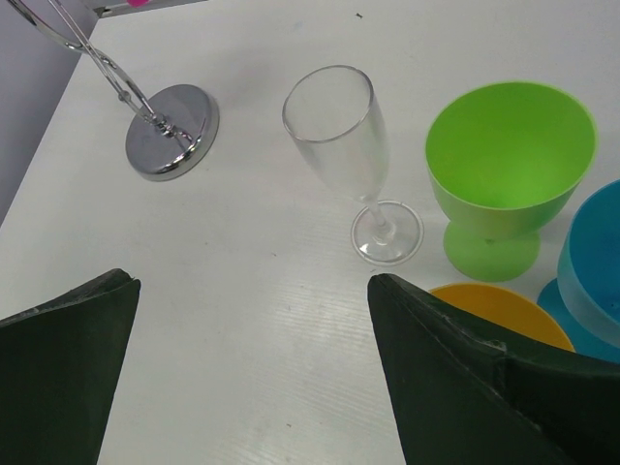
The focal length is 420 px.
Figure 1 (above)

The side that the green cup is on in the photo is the right.
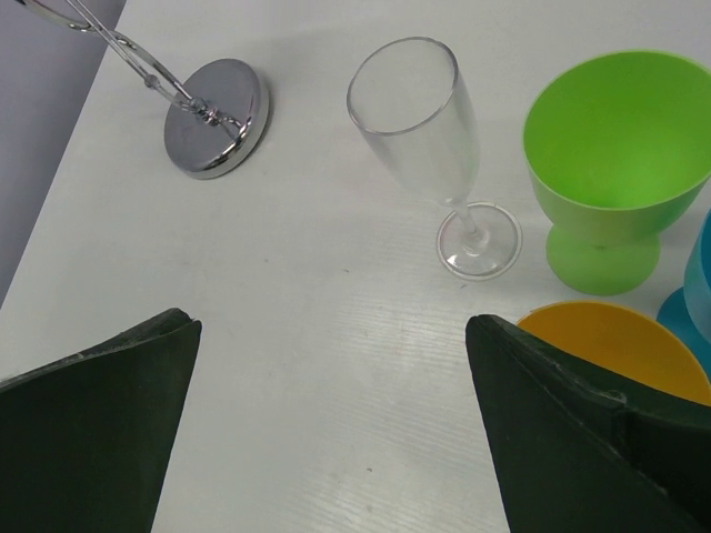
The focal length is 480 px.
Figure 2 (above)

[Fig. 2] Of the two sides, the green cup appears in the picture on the right.
